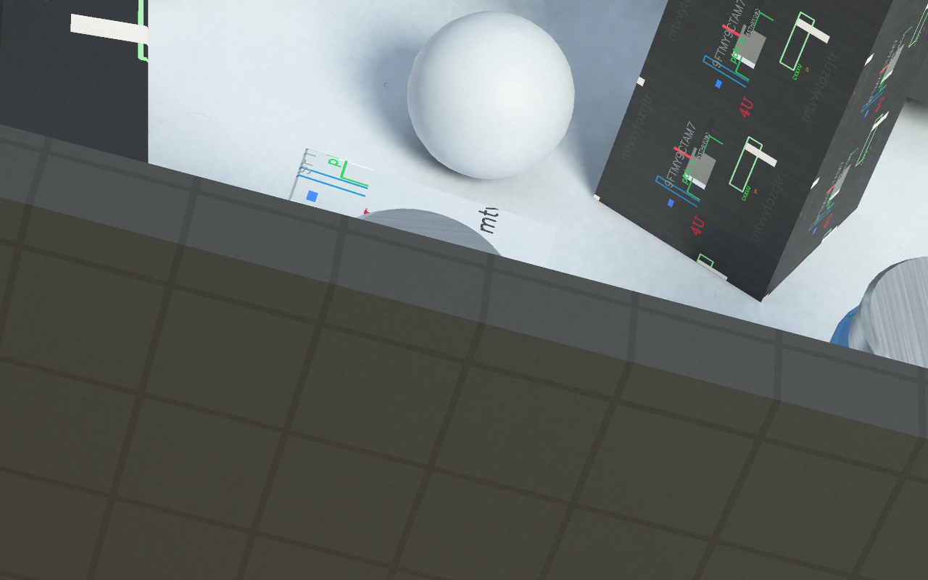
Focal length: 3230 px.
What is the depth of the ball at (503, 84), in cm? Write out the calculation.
True size ~ 5.6 cm
Edges: (423, 143), (558, 45)
Size in the image = sqrt((558 - 423)**2 + (143 - 45)**2) = 167 px
Depth = focal length * true size / size in the image = 3230 * 5.6 / 167 = 108.3 cm
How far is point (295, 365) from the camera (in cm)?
60.0
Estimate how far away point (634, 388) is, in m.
0.596
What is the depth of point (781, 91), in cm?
105.1
